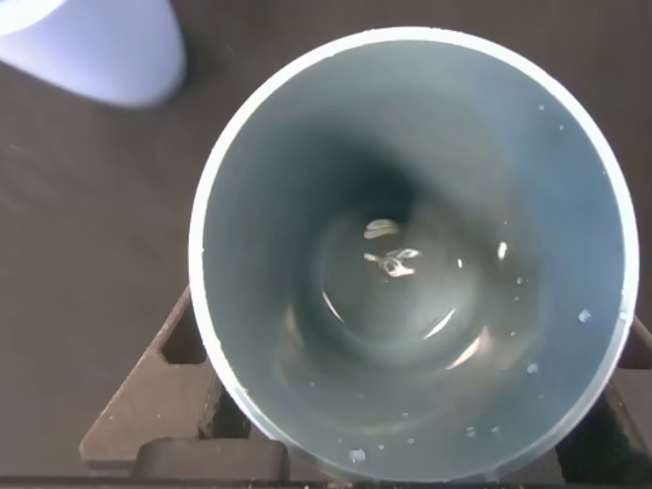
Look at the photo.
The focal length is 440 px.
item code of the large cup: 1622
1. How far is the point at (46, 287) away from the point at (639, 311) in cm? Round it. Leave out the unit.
32
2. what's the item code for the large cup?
the large cup's item code is 1622.
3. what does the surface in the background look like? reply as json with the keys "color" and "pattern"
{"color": "dark brown-grey", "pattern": "plain"}
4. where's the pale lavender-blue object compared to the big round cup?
it's off to the upper left of the big round cup.
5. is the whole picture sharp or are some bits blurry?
it's a bit soft overall, and the object in the top left corner is clearly blurry.
